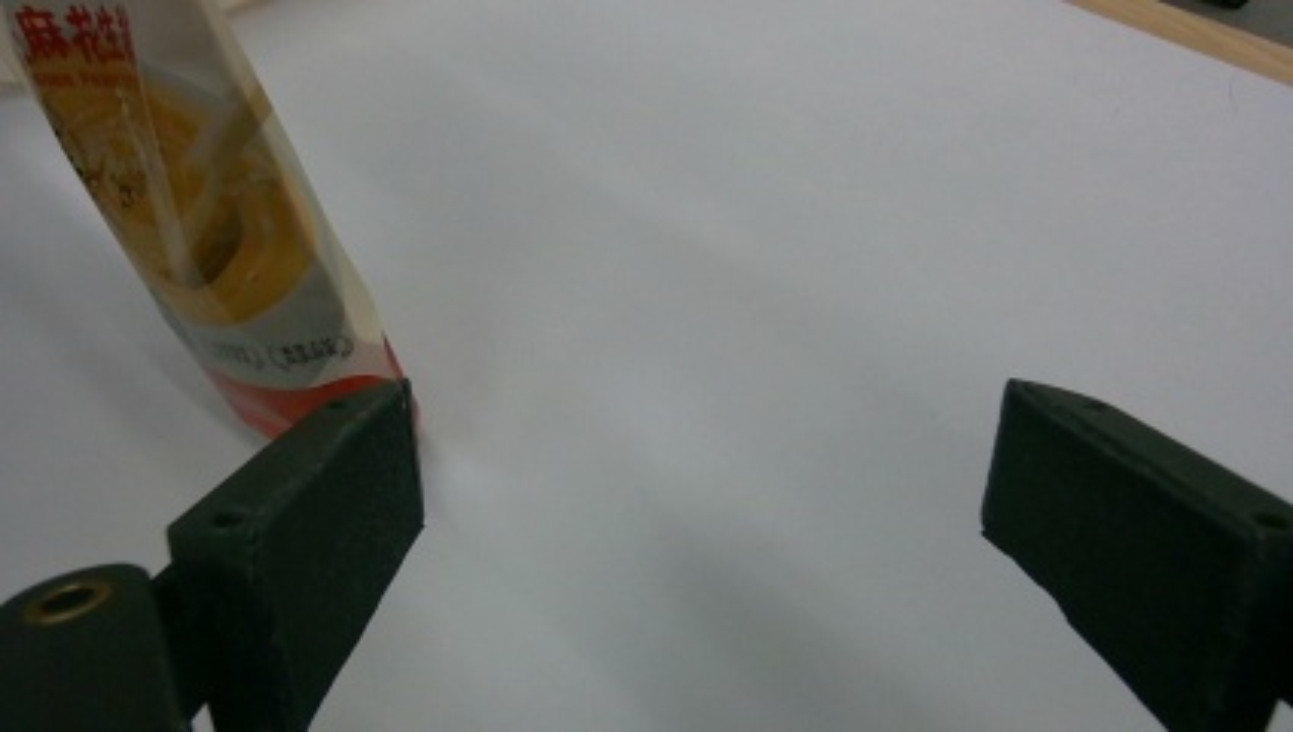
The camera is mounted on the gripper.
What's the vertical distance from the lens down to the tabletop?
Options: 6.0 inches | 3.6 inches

6.0 inches

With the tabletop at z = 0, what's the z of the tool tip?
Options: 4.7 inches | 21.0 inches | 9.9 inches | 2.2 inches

2.2 inches

